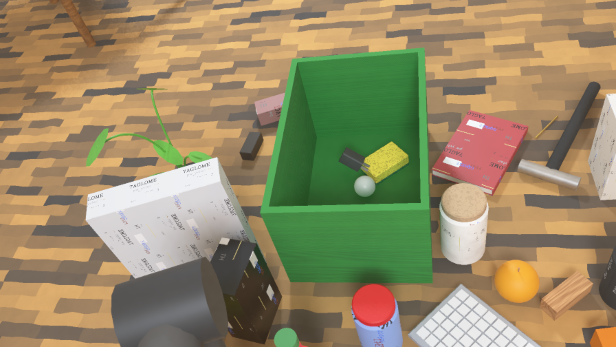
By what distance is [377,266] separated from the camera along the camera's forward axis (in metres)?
0.95

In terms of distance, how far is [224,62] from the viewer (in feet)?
4.99

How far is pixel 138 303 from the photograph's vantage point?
1.765 feet

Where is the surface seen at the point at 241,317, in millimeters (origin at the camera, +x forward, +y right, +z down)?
(896, -107, 233)

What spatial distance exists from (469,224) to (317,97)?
43.8 centimetres

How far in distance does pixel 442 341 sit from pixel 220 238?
1.301 feet

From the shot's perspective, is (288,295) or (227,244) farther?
(288,295)

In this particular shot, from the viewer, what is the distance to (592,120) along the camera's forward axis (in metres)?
1.15

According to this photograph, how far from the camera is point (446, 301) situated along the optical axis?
937 millimetres

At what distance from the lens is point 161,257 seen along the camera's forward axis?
923 millimetres

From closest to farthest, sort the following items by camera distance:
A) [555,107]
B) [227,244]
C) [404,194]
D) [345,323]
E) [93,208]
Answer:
1. [93,208]
2. [227,244]
3. [345,323]
4. [404,194]
5. [555,107]

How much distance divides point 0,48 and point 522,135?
5.350ft

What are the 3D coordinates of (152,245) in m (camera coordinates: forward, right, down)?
(0.895, -0.250, 0.116)

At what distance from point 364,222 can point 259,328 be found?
10.35 inches

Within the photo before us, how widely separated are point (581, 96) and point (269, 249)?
74.1 centimetres

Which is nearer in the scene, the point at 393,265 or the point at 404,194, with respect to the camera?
the point at 393,265

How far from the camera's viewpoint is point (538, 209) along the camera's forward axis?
1.03 meters

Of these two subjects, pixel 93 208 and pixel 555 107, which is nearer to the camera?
pixel 93 208

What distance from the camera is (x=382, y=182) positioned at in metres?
1.14

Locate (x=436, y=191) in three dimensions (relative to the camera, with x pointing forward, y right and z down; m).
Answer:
(1.106, 0.256, 0.035)

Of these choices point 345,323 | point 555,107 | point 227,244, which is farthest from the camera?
point 555,107

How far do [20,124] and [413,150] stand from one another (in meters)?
1.07

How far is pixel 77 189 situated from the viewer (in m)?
1.31
